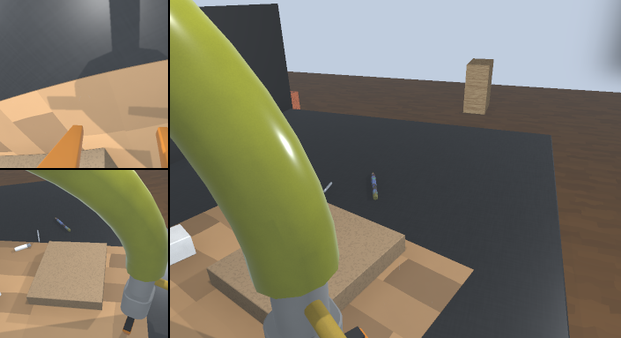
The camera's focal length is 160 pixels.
Q1. Can you estimate how far pixel (91, 64) is from pixel (76, 81) in mm? Just the number.
A1. 18

Q2. Find the real distance, not the image one, between pixel (86, 119) and pixel (5, 125). Report lengths in mm. Just the number.
A2. 97

Q3. In this picture, how far from the camera is pixel (5, 125) in mm? Just the number.
A3. 171

Q4. What is the distance between pixel (139, 158) and pixel (27, 89), measured point to point in mm? Just the number.
A4. 163

Q5. I need to know: is pixel (139, 158) over 100 millimetres from the camera?
A5. yes

